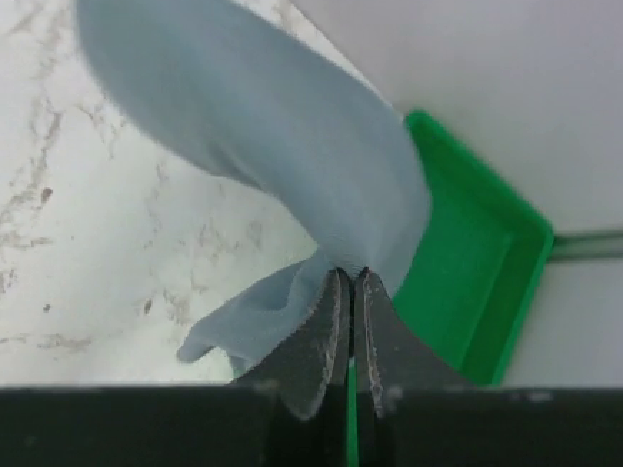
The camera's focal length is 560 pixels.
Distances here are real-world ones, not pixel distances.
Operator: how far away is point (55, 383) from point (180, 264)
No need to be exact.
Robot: 6 inches
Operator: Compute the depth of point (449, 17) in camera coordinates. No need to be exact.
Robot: 20 inches
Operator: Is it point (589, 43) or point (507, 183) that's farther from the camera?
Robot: point (507, 183)
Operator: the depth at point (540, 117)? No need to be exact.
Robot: 21 inches
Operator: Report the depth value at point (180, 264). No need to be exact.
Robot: 21 inches
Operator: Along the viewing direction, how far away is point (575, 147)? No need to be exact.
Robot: 21 inches
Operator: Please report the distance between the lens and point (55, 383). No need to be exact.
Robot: 19 inches
